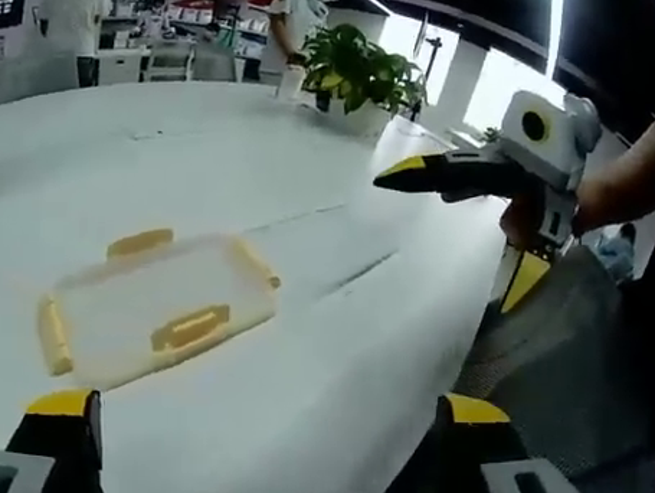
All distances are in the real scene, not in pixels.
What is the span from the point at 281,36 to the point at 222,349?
1.711m

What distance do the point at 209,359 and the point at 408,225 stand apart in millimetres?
381

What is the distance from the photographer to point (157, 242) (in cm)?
23.4

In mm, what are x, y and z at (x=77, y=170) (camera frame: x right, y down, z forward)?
(-341, -112, 310)

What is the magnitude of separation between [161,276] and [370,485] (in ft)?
0.777

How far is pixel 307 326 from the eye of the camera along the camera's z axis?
0.831ft

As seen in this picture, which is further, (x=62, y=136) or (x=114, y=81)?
(x=114, y=81)

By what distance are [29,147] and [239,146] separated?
40.3cm

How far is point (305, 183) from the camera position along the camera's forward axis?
476mm

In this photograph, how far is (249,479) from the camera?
0.140 m

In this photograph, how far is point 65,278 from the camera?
0.188m

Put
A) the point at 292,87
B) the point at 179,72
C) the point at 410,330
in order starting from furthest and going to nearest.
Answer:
the point at 179,72, the point at 292,87, the point at 410,330

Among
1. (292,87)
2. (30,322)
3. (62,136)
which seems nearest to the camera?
(30,322)

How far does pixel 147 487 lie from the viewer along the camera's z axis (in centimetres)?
10.9

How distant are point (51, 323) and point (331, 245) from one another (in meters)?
0.299

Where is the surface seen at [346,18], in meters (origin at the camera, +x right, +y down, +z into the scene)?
(0.662, -4.919, 5.281)

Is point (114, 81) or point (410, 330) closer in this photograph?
point (410, 330)

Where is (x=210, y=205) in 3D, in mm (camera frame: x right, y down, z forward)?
(-138, -50, 344)

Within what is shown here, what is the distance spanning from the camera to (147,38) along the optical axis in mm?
3643

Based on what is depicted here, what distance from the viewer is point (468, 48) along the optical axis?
4.445 metres

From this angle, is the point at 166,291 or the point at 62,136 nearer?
the point at 166,291

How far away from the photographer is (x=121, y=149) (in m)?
0.393

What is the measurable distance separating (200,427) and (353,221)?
1.091 ft
